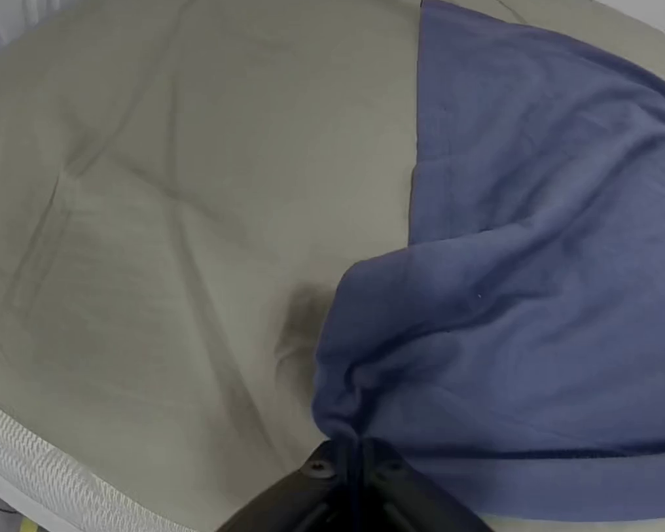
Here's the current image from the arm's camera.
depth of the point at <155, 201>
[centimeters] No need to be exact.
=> 19 cm.
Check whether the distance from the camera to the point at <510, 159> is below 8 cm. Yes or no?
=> No.
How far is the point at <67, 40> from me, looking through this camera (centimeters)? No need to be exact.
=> 37 cm.
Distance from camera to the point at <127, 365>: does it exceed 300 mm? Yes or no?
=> No.
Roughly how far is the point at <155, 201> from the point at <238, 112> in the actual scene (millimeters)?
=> 88 mm.
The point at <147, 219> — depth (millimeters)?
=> 182 mm.
